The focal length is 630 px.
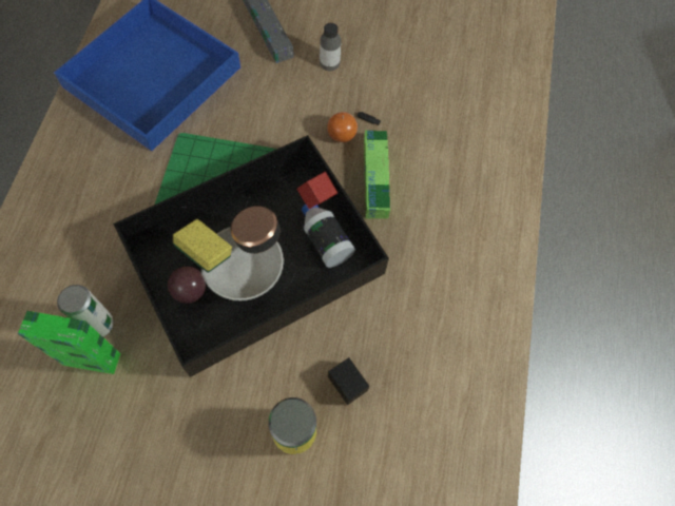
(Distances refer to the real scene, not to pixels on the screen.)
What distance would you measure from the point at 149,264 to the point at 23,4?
5.340 feet

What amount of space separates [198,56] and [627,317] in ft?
4.582

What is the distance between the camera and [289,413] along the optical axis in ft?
3.180

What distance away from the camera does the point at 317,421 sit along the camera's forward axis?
1.074 meters

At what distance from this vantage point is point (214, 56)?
1.386 m

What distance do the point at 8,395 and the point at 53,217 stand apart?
0.343 m

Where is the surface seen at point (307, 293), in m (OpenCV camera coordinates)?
(-0.056, 0.075, 1.165)

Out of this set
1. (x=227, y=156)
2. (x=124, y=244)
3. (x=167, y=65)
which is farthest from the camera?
(x=167, y=65)

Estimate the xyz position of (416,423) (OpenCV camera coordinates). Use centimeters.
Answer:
(13.4, 29.1, 107.8)

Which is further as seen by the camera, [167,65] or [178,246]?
[167,65]

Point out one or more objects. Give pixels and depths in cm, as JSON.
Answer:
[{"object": "can", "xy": [292, 425], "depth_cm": 96.2}, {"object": "bottle", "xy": [327, 236], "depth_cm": 114.8}, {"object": "sponge", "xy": [203, 246], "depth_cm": 110.3}]

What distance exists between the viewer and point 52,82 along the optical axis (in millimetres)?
2136

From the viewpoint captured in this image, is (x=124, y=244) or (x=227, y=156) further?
(x=227, y=156)

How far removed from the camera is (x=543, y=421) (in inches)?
67.85

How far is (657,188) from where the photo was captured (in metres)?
2.043

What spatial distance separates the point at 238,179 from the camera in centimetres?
122.0

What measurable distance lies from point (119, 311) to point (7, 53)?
150.8 cm

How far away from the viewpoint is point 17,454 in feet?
3.398
